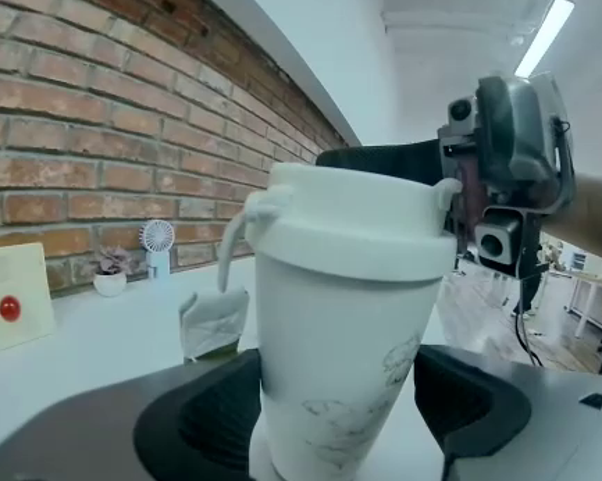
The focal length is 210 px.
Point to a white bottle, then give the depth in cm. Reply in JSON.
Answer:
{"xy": [338, 362], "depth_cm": 5.6}

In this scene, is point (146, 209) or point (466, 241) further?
point (146, 209)

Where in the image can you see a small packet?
(214, 317)

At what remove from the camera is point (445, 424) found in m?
0.050

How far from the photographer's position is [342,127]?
1019mm

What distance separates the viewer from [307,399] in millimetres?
63

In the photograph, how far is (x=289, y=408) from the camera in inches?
2.72

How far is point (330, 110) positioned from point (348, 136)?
318mm

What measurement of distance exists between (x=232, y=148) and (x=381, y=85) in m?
1.605

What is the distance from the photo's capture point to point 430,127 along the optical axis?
256.8 cm

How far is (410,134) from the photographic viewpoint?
2.702 meters

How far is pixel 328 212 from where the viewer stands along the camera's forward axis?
5.0cm

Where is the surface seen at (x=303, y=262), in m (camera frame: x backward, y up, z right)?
(-0.051, -0.005, 0.001)

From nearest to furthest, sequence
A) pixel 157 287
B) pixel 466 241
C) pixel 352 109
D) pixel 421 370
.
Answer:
pixel 421 370 → pixel 466 241 → pixel 157 287 → pixel 352 109

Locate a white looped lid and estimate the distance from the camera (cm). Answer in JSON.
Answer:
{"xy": [355, 227], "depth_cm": 4.9}

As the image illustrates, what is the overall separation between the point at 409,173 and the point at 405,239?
0.414 ft

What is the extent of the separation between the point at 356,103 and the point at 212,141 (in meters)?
0.865

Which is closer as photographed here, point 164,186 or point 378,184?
point 378,184

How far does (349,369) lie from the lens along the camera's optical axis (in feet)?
0.184

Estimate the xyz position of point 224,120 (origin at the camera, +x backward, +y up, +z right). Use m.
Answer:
(-0.533, 0.329, -0.217)
